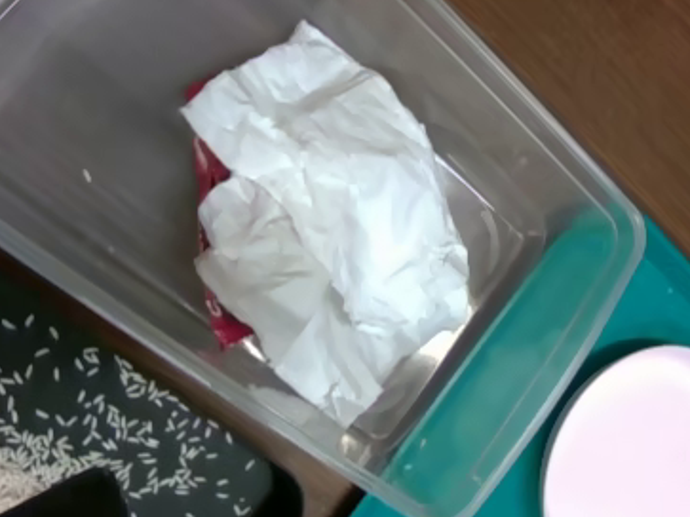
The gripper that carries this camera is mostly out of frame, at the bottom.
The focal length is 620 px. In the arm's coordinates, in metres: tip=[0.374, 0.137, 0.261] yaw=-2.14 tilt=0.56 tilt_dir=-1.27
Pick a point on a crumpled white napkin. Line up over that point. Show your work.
Crumpled white napkin: at (335, 217)
Where the gripper would land: (252, 337)
Error right in the image: about 0.038 m
Error up in the image: about 0.059 m
Image right, in the arm's axes = (cos(yaw), sin(yaw)) = (cos(-2.14), sin(-2.14)) = (-0.539, -0.842)
Image up, in the arm's axes = (-sin(yaw), cos(yaw)) = (0.842, -0.539)
Move = error right * image right + error up * image up = 0.038 * (-0.539, -0.842) + 0.059 * (0.842, -0.539) = (0.029, -0.064) m
Target = tip + move = (0.374, 0.137) + (0.029, -0.064) = (0.403, 0.073) m
Distance to move = sqrt(0.029^2 + (-0.064)^2) = 0.070 m
Lined up already (within 0.02 m)? 0.070 >= 0.02, so no
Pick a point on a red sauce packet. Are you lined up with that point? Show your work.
Red sauce packet: at (217, 312)
Where the gripper would land: (252, 337)
Error right in the image: about -0.016 m
Error up in the image: about 0.012 m
Image right, in the arm's axes = (cos(yaw), sin(yaw)) = (cos(-2.14), sin(-2.14)) = (-0.539, -0.842)
Image up, in the arm's axes = (-sin(yaw), cos(yaw)) = (0.842, -0.539)
Move = error right * image right + error up * image up = -0.016 * (-0.539, -0.842) + 0.012 * (0.842, -0.539) = (0.019, 0.007) m
Target = tip + move = (0.374, 0.137) + (0.019, 0.007) = (0.393, 0.144) m
Distance to move = sqrt(0.019^2 + 0.007^2) = 0.02025 m
Lined up (within 0.02 m)? 0.02025 >= 0.02, so no
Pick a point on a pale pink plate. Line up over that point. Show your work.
Pale pink plate: at (649, 474)
Where the gripper would land: (252, 337)
Error right in the image: about 0.282 m
Error up in the image: about -0.114 m
Image right, in the arm's axes = (cos(yaw), sin(yaw)) = (cos(-2.14), sin(-2.14)) = (-0.539, -0.842)
Image up, in the arm's axes = (-sin(yaw), cos(yaw)) = (0.842, -0.539)
Move = error right * image right + error up * image up = 0.282 * (-0.539, -0.842) + (-0.114) * (0.842, -0.539) = (-0.248, -0.176) m
Target = tip + move = (0.374, 0.137) + (-0.248, -0.176) = (0.126, -0.039) m
Distance to move = sqrt((-0.248)^2 + (-0.176)^2) = 0.304 m
Lined up already (within 0.02 m)? 0.304 >= 0.02, so no
